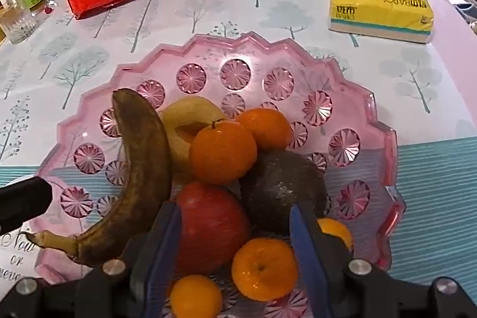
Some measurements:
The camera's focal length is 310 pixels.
Prompt: If this photo were flipped upside down, would the yellow tissue pack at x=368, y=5 appear below the top orange at x=222, y=149?
Response: yes

Prompt: If this photo were flipped upside down, would the dark avocado appear above the yellow tissue pack?
Response: yes

Prompt: Would a gripper entering from the left border of the photo reach the yellow tissue pack sooner than one entering from the right border?
Response: no

Prompt: If a scanner swept across the photo starting from its left edge, which would it reach first, the top orange at x=222, y=149 or the yellow tissue pack?
Response: the top orange

Prompt: Is `depth(the dark avocado) - depth(the yellow tissue pack)` negative or positive?
Response: negative

Prompt: Does the dark avocado fall short of being as close to the camera as the yellow tissue pack?
Response: no

